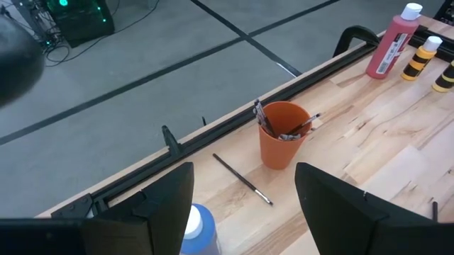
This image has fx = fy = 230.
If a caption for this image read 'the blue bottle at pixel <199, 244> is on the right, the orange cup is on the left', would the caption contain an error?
Yes.
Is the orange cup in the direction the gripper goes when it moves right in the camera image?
Yes.
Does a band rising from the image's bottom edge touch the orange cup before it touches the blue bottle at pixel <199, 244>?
No.
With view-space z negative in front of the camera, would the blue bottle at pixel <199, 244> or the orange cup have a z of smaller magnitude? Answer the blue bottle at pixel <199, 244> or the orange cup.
The blue bottle.
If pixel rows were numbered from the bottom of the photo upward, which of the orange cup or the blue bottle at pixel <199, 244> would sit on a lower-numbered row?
The blue bottle.
